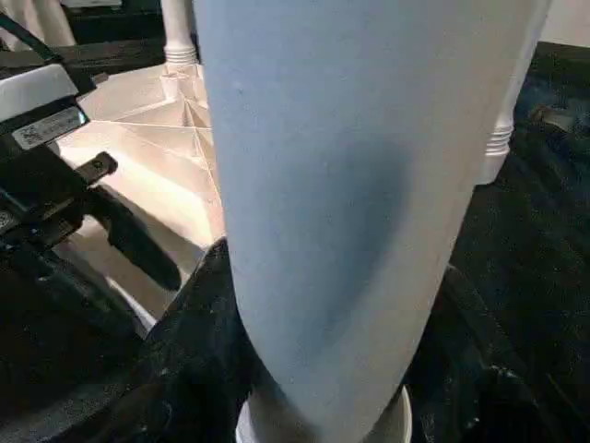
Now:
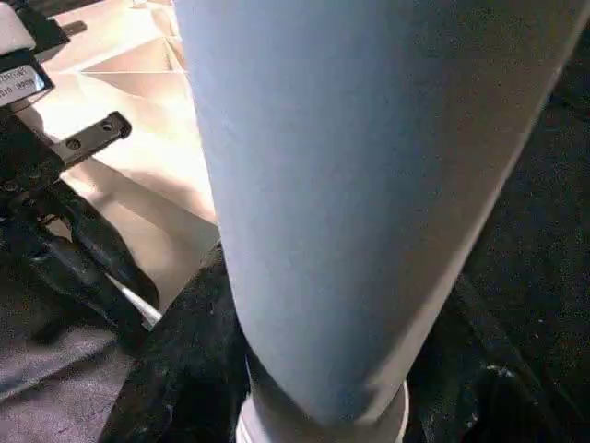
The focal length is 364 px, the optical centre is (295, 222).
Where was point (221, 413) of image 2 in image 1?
on the gripper
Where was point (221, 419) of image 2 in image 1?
on the gripper
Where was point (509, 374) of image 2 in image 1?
on the gripper
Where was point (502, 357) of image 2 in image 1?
on the gripper
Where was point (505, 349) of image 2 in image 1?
on the gripper
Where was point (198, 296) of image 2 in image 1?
on the gripper
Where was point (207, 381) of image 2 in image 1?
on the gripper
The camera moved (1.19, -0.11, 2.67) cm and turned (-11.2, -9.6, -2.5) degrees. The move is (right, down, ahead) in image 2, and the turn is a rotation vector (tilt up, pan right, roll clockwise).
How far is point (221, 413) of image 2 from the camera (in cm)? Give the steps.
Same point in image 1: it moves with the camera, so can't triangulate
Depth ~ 6.6 cm
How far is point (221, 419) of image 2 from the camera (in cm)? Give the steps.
Same point in image 1: it moves with the camera, so can't triangulate
Depth ~ 6.6 cm
